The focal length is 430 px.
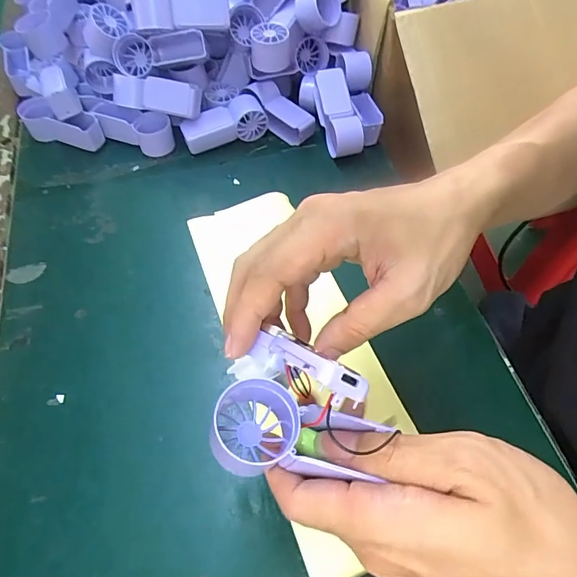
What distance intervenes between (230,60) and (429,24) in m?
0.221

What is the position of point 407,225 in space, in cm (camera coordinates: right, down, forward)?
(5.8, -3.1, 21.4)

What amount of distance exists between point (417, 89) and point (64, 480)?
0.454 metres

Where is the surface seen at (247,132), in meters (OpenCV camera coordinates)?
(-0.046, -0.174, 0.485)

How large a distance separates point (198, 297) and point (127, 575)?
0.205 meters

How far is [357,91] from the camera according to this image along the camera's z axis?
0.492 metres

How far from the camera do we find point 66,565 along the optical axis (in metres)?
0.274

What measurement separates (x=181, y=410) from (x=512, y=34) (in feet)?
1.573

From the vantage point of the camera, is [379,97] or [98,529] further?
[379,97]

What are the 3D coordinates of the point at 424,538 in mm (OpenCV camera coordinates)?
(52, 96, 166)

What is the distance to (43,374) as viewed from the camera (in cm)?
34.0

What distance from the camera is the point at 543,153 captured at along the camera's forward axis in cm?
27.7

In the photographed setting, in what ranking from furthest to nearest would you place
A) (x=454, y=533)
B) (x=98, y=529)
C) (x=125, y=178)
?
(x=125, y=178) → (x=98, y=529) → (x=454, y=533)

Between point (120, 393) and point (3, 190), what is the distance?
0.274 metres

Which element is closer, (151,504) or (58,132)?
(151,504)

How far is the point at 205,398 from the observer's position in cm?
33.1

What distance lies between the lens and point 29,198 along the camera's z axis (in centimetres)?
44.9

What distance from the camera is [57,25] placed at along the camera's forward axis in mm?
481

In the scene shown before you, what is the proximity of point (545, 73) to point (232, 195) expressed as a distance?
0.338 m

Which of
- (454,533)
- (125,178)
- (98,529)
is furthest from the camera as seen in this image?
(125,178)

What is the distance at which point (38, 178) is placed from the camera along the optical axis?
1.531ft

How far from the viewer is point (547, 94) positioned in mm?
432

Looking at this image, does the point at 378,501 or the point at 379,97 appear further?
the point at 379,97
